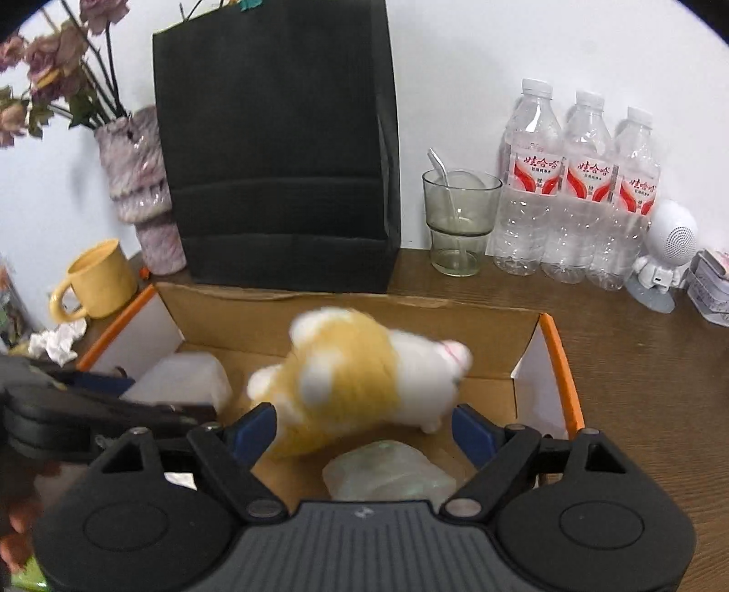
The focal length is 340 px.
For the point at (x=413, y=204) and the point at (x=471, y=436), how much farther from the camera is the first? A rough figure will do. 0.29 m
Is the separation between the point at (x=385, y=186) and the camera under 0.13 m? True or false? False
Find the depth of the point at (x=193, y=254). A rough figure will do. 0.38 m
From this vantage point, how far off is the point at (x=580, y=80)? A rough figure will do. 0.24 m
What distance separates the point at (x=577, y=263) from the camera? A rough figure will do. 0.35 m
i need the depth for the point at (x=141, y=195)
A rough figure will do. 0.34 m
